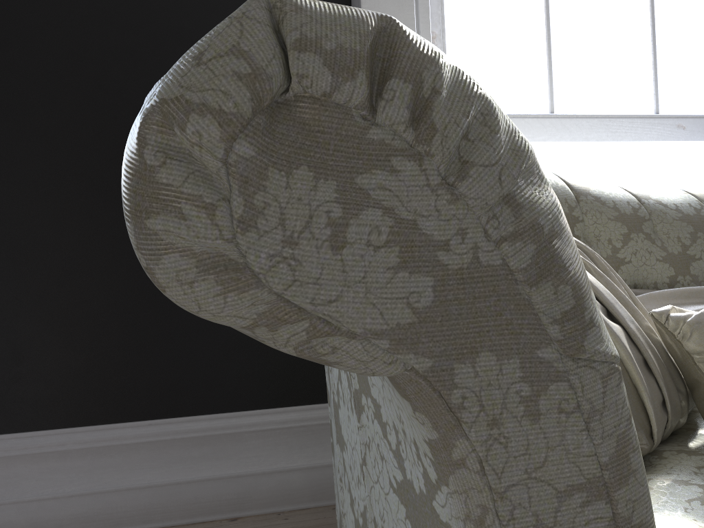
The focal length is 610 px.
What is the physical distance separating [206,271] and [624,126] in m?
2.21

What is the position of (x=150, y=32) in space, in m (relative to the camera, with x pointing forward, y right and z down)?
(1.93, -0.64, -0.77)

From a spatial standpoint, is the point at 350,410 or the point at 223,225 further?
the point at 350,410

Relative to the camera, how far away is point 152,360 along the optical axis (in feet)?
6.32

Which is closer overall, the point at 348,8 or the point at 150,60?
the point at 348,8

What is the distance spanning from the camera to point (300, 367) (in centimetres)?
202

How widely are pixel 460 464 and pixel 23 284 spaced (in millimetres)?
1810

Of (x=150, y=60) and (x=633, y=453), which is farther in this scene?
(x=150, y=60)

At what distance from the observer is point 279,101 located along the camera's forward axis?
14.0 inches

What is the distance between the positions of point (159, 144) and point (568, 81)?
2144mm

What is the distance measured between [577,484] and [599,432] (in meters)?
0.04

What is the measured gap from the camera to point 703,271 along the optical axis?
4.96ft

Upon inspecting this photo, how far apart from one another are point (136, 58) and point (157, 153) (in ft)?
5.84

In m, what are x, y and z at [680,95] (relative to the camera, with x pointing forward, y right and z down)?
(2.29, 1.23, -0.68)

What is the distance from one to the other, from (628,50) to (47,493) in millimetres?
2474

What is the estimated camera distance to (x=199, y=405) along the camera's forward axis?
195cm

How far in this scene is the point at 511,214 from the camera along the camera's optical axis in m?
0.39

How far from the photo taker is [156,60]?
1929 mm

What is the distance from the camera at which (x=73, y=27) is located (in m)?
1.88

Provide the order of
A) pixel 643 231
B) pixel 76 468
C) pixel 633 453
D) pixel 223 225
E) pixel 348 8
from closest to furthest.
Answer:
pixel 223 225 → pixel 348 8 → pixel 633 453 → pixel 643 231 → pixel 76 468

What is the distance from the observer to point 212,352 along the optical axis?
196cm

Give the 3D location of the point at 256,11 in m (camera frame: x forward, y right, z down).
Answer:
(0.35, -0.05, -0.15)

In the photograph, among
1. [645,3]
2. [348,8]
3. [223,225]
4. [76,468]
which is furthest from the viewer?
[645,3]
